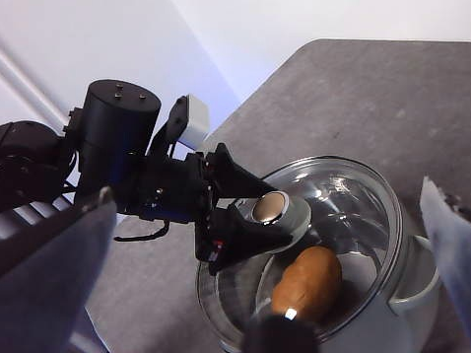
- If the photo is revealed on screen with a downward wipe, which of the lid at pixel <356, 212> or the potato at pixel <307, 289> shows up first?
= the lid
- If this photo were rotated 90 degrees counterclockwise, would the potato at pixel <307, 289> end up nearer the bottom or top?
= top
